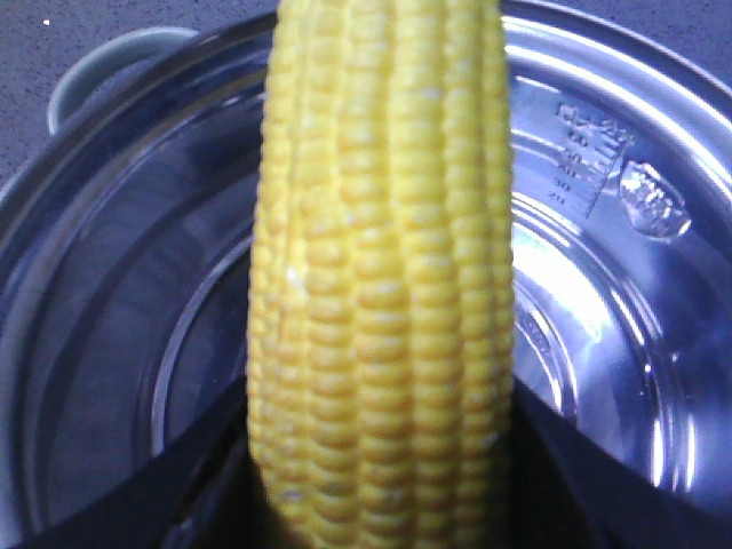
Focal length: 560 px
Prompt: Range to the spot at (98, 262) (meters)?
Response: About 0.184 m.

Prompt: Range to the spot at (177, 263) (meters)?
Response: About 0.217 m.

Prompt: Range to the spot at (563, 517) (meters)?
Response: About 0.068 m.

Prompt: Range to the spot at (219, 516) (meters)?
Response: About 0.070 m.

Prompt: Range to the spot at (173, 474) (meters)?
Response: About 0.075 m.

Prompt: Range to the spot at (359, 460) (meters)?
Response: About 0.080 m.

